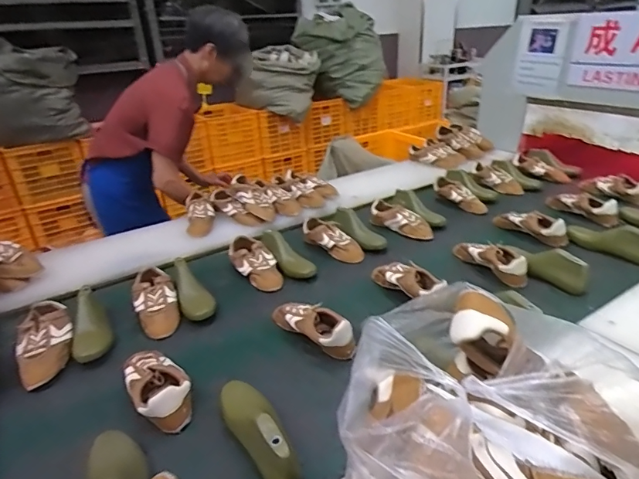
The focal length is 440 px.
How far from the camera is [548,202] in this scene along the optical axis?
1.563 meters

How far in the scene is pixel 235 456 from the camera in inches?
28.53

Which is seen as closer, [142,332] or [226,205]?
[142,332]

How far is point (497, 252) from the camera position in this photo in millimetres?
1126

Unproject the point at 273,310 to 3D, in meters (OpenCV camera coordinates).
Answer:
(-0.107, 0.167, 1.037)

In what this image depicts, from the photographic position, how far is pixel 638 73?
150.5cm

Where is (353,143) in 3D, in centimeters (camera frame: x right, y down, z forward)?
(18.6, -52.1, 239.9)

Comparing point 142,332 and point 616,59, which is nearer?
point 142,332

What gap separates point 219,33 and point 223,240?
685 mm

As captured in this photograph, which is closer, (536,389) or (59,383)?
(536,389)

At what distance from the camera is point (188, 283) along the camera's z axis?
3.471 ft

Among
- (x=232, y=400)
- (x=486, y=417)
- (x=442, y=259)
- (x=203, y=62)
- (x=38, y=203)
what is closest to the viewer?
(x=486, y=417)

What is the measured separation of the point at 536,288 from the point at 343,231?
0.549 meters

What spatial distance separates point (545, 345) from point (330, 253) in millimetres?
776

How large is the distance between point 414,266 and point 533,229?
47.3 centimetres

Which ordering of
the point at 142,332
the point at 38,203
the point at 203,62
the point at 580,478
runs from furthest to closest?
the point at 38,203
the point at 203,62
the point at 142,332
the point at 580,478

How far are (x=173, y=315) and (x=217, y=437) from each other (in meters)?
0.353

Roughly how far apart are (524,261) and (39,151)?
2389 millimetres

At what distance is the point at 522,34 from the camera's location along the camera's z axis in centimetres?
179.8

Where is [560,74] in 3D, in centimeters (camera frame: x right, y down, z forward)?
(95.8, -65.5, 173.1)

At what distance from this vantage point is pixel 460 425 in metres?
0.443

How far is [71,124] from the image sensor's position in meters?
2.451

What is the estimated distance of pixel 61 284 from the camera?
1.154 m
